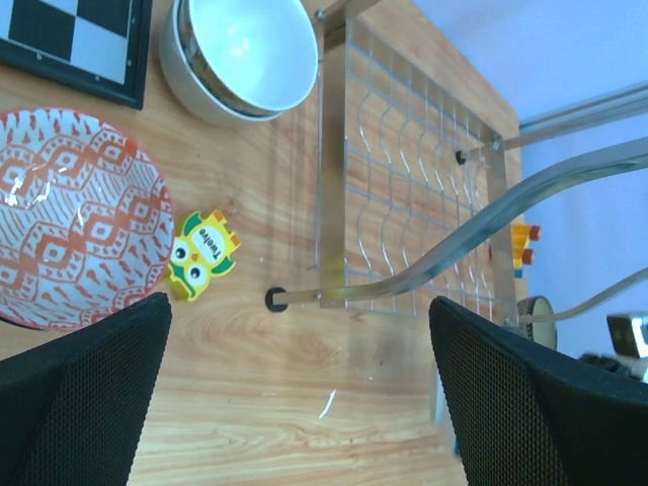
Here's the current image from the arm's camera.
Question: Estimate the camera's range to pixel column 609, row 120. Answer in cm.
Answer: Pixel column 609, row 120 sits about 88.1 cm away.

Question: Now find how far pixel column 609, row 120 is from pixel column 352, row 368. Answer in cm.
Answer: Straight line: 76.6 cm.

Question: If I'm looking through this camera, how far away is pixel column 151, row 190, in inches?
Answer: The depth is 10.4 in.

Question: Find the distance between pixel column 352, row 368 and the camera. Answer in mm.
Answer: Estimated at 466 mm.

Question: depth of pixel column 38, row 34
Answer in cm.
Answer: 26.6 cm, roughly.

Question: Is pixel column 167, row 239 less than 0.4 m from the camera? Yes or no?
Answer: Yes

